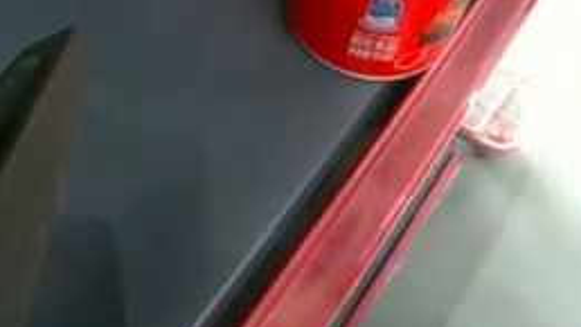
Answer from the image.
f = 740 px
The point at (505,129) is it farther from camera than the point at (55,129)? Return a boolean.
True
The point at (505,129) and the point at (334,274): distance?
About 114 centimeters.
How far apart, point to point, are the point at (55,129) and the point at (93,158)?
Straight line: 14 centimeters.
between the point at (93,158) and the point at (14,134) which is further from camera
The point at (93,158) is farther.
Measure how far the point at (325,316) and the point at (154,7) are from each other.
Somewhere around 13 centimeters.
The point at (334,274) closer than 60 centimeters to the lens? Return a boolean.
True
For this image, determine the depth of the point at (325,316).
Somewhere near 25 centimeters.
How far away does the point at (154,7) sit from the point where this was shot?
It's about 27 centimeters away.
